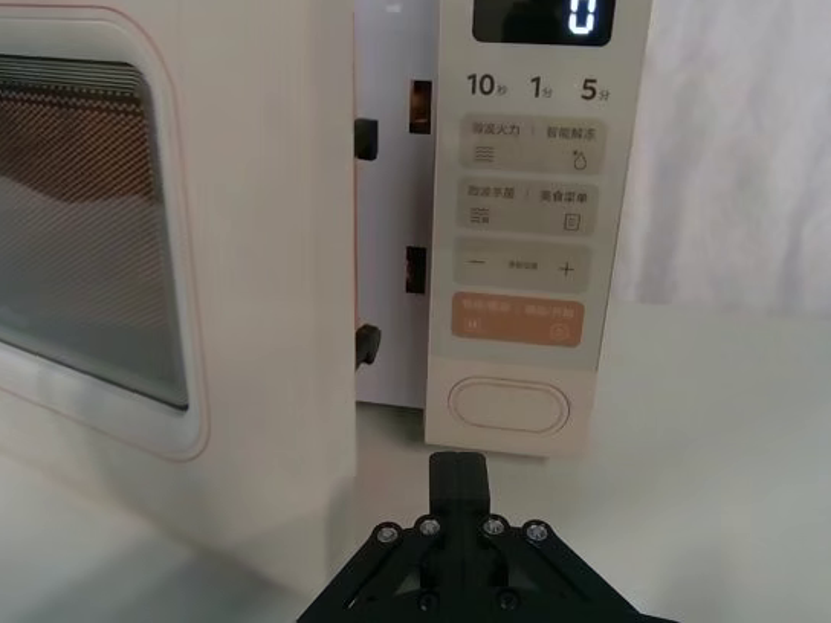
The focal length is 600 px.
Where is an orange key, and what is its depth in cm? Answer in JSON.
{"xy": [520, 319], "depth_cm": 27.1}
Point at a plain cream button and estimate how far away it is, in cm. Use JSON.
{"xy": [512, 408], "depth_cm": 28.9}
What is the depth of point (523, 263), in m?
0.262
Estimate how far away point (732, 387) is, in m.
0.389
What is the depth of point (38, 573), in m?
0.239
